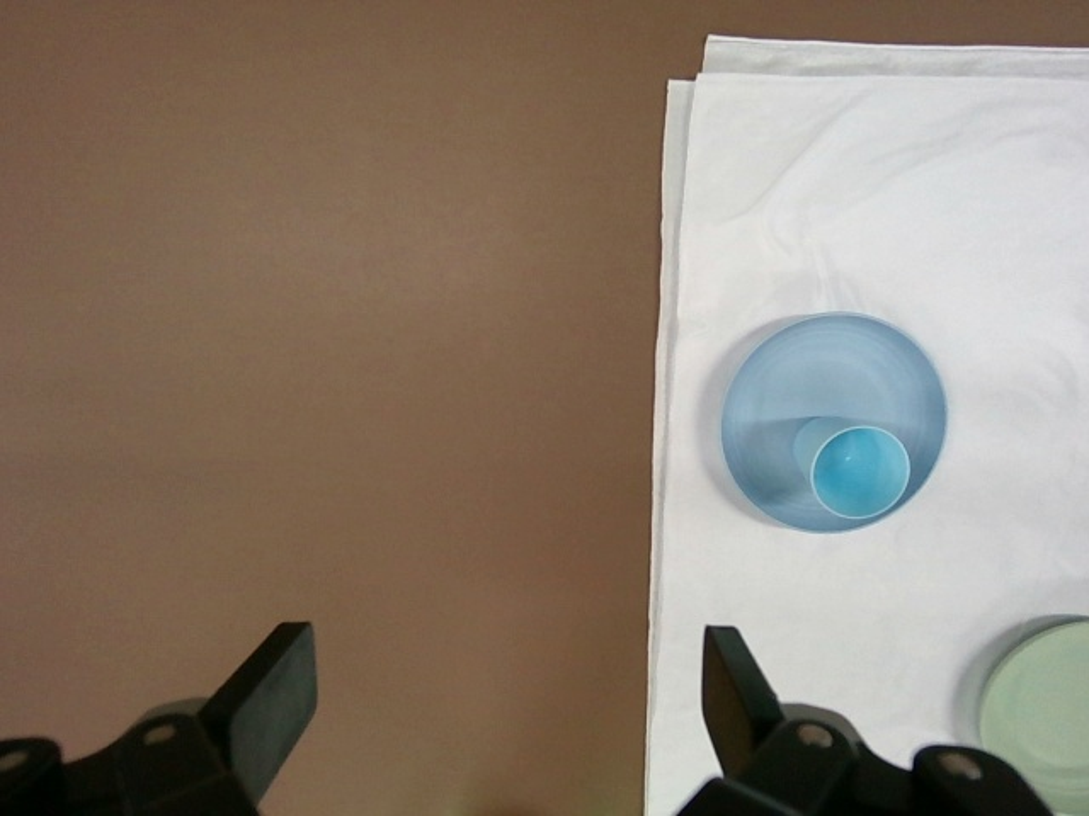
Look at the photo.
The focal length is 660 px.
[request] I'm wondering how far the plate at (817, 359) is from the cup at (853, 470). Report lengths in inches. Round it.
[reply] 4 inches
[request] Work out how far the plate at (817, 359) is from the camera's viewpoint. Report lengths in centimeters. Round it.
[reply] 58 centimeters
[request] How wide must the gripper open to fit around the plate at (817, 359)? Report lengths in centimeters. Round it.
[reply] 19 centimeters
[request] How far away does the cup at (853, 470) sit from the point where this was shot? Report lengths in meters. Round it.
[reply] 0.56 meters
